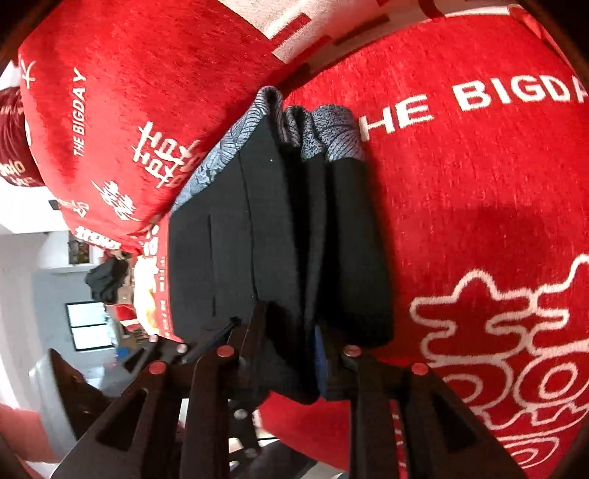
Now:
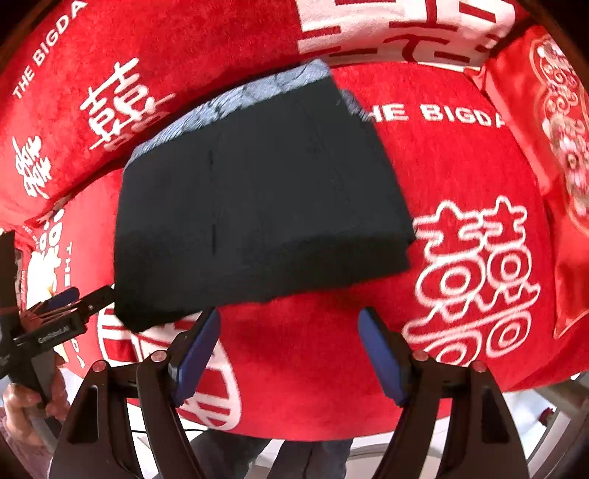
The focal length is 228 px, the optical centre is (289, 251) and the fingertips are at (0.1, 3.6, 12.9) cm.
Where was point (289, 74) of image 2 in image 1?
[237, 124]
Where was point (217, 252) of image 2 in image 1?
[215, 316]
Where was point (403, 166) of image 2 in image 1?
[417, 208]
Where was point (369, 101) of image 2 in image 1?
[379, 102]
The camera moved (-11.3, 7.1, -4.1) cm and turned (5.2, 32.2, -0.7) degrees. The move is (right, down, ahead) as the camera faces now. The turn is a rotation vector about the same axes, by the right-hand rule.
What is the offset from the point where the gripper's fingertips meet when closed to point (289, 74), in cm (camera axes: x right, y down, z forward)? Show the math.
In image 1: (237, 124)
Lens distortion: significant, but it mostly cancels in the depth
Without the rotation = (237, 124) rotated by (-5.2, -32.2, 0.7) degrees = (72, 109)
Disparity in x = 72 - 289 = -217 px
Pixels from centre = 72 - 289 = -217 px
Depth = (focal length * move right - pixels from centre * move ahead) / disparity = (228 * (-11.3) - (-217) * (-4.1)) / (-217) = (-2576.4 - 889.7) / (-217) = -3466.1 / (-217) = 16.0 cm
Right of the camera ≈ 0.0 cm
Down from the camera ≈ -16.1 cm
From the fingertips = (right, down, depth) - fingertips = (0.0, -16.1, 16.0) - (0.1, 3.6, 12.9) = (-0.1, -19.7, 3.1) cm
Would closing now pinch that exact spot? no
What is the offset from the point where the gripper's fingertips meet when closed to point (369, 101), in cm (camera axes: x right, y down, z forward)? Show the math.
In image 1: (379, 102)
Lens distortion: significant, but it mostly cancels in the depth
Without the rotation = (379, 102) rotated by (-5.2, -32.2, 0.7) degrees = (246, 137)
Disparity in x = 246 - 369 = -123 px
Pixels from centre = 246 - 289 = -43 px
Depth = (focal length * move right - pixels from centre * move ahead) / disparity = (228 * (-11.3) - (-43) * (-4.1)) / (-123) = (-2576.4 - 176.3) / (-123) = -2752.7 / (-123) = 22.4 cm
Right of the camera ≈ 10.0 cm
Down from the camera ≈ -18.5 cm
From the fingertips = (right, down, depth) - fingertips = (10.0, -18.5, 22.4) - (0.1, 3.6, 12.9) = (9.9, -22.1, 9.5) cm
Would closing now pinch that exact spot? no
